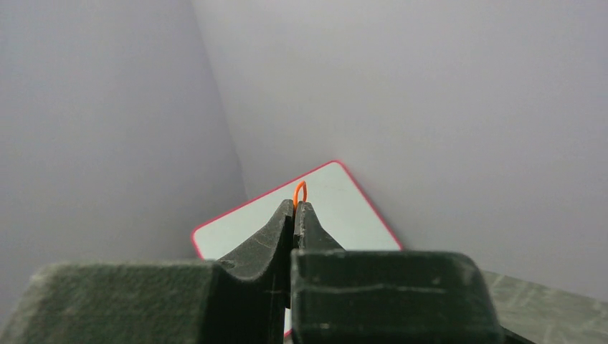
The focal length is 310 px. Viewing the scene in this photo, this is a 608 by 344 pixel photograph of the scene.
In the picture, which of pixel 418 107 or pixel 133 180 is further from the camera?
pixel 133 180

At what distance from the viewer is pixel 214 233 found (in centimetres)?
70.5

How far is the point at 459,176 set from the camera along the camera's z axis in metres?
0.667

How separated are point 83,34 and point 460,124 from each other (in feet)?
2.696

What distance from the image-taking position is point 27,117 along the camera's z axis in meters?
0.605

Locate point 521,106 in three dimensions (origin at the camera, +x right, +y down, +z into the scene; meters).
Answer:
(0.379, -0.115, 0.551)

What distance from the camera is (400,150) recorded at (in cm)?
72.1

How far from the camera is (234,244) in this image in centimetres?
70.0

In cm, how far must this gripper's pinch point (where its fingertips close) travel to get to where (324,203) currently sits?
63.4

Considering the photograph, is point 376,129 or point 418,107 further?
point 376,129

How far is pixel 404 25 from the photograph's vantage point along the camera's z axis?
59.9 cm

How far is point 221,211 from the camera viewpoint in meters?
1.043

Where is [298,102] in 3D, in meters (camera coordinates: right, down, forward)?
(-0.029, -0.182, 0.828)

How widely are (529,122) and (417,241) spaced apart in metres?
0.380

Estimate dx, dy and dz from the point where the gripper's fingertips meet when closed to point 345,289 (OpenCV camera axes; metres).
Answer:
(0.009, -0.006, -0.117)

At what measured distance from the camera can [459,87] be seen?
1.955 feet

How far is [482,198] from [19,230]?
3.107 feet

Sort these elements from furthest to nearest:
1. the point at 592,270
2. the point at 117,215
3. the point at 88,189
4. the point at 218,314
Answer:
the point at 117,215 → the point at 88,189 → the point at 592,270 → the point at 218,314

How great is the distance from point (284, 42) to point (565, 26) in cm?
55.4

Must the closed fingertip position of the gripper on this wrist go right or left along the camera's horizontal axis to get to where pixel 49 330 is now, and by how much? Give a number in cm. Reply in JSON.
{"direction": "left", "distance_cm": 1.9}

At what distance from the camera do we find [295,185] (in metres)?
0.790

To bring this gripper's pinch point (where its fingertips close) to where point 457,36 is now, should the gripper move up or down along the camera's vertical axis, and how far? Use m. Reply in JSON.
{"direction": "up", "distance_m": 0.260}

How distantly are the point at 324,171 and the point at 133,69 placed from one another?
0.540 metres

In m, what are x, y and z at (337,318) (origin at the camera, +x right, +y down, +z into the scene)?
(0.003, 0.014, 0.030)

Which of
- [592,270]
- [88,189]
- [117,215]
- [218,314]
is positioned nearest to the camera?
[218,314]

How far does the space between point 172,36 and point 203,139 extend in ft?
0.971

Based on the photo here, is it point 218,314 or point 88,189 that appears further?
point 88,189
